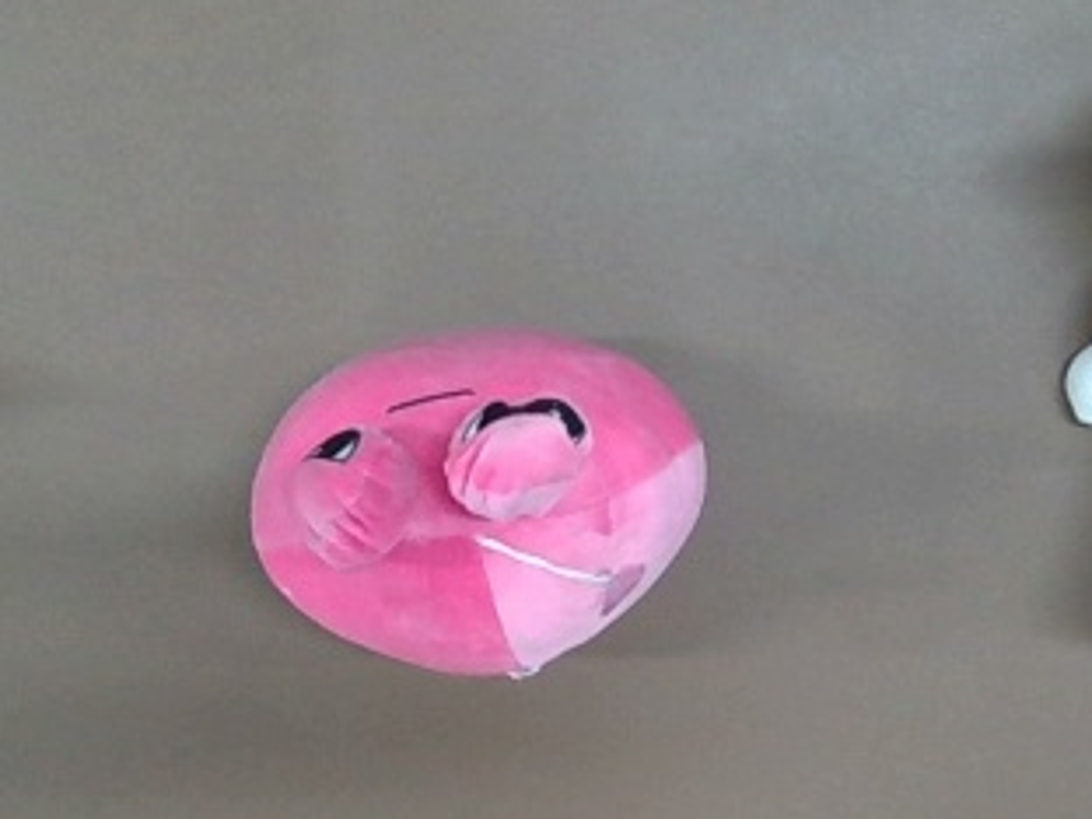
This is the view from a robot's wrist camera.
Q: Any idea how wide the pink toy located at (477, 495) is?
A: 184 mm
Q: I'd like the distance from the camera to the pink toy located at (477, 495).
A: 463 mm
